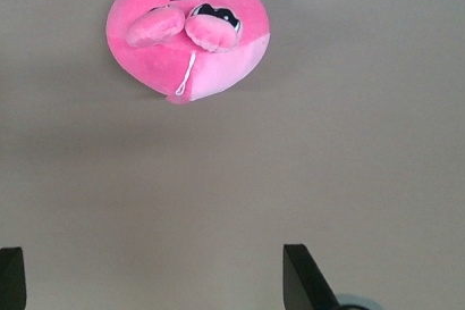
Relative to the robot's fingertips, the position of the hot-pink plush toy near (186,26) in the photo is higher.
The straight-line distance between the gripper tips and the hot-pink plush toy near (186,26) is 0.29m.
